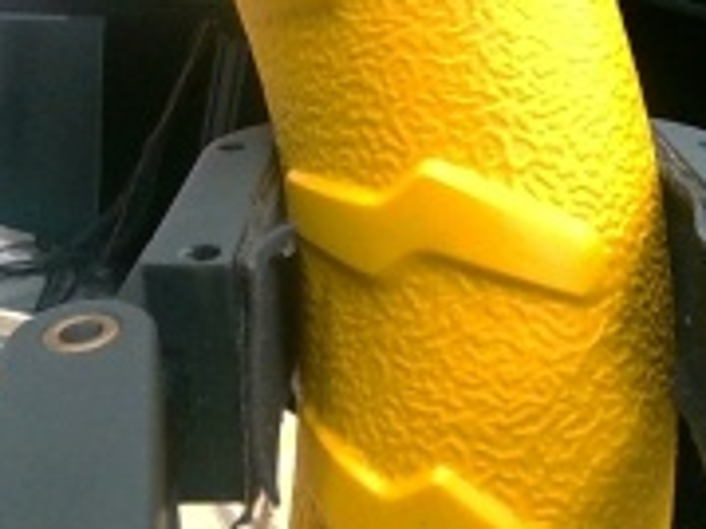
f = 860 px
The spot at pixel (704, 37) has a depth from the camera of 1.12 metres.
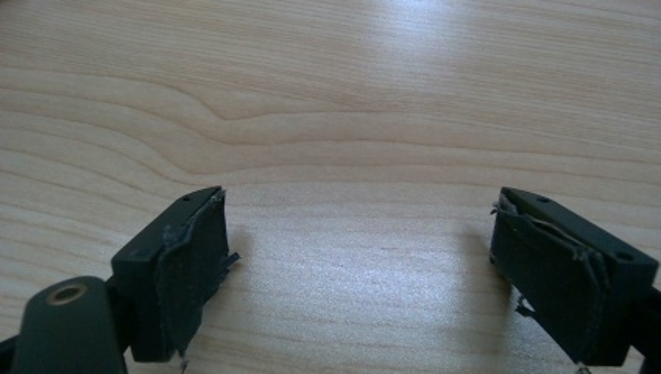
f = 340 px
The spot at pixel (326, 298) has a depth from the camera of 0.10 metres.
